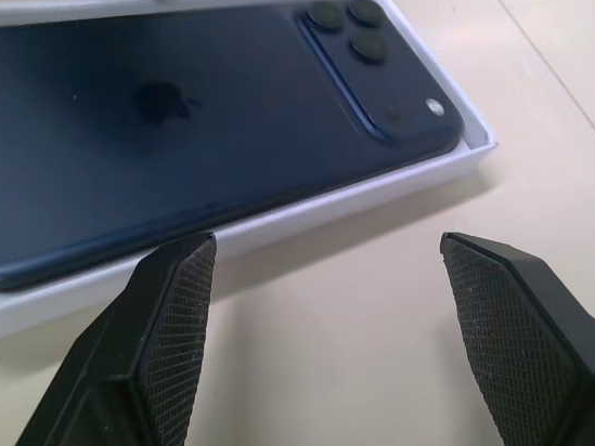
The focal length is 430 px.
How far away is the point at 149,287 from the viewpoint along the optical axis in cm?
7.0

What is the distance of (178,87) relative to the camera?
5.16 inches

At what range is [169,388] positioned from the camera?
0.218 ft

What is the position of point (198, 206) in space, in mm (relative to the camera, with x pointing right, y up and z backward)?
(-26, 5, -114)

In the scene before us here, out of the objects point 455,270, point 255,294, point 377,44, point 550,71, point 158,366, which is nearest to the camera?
point 158,366

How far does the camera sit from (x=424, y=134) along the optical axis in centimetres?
15.8

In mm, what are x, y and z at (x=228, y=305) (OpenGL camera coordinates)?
(-20, -24, -126)

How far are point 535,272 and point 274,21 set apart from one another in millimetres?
135

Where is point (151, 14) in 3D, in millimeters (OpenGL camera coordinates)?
(-51, 73, -146)

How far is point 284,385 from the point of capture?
119 millimetres

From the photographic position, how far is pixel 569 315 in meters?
0.065

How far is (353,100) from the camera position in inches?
6.25

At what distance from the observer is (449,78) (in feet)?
0.621

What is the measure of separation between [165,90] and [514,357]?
0.113m

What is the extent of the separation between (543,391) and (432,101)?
0.424 ft

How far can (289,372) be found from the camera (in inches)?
4.77

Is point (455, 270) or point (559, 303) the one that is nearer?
point (559, 303)

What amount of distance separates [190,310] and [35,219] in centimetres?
5.0

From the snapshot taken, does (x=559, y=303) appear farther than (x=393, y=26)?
No

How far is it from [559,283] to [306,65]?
12.0 centimetres

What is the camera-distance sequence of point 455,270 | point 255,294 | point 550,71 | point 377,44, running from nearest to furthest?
point 455,270
point 255,294
point 377,44
point 550,71

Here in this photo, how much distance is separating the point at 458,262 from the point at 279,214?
2.01 inches
